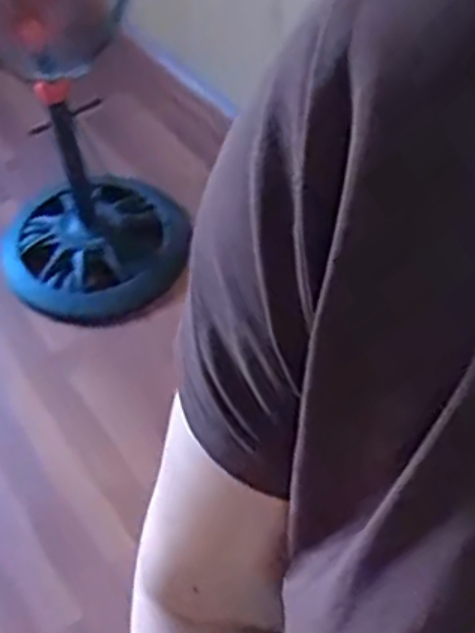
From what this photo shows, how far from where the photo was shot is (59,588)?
4.314 ft

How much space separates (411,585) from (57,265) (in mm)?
1472

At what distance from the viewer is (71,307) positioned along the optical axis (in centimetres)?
164.2

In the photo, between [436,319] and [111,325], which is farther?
[111,325]

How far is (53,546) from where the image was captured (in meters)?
1.358

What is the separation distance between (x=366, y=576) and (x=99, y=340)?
1.423 metres

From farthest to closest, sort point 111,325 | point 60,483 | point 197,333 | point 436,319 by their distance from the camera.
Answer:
point 111,325
point 60,483
point 197,333
point 436,319

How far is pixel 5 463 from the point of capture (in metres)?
1.435

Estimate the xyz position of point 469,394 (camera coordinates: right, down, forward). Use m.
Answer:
(0.052, 0.018, 0.203)

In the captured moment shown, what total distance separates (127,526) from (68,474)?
0.139 metres

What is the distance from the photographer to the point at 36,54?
1.258 metres

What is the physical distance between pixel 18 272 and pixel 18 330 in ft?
0.352

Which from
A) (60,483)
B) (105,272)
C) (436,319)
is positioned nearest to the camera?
(436,319)

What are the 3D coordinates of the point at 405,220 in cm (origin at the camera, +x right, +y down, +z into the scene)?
(3.7, -2.2, 20.0)

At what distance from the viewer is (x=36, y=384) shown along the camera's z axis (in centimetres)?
154.3

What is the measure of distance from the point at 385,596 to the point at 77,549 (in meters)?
1.211

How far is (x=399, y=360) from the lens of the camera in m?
0.210

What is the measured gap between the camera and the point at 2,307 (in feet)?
5.369

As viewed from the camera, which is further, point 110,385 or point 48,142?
point 48,142

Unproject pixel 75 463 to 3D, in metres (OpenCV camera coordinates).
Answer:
(-0.276, 0.251, 1.461)

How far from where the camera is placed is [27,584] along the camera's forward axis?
4.293 feet

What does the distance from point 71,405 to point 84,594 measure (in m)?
0.352

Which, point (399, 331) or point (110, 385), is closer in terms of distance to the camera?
point (399, 331)
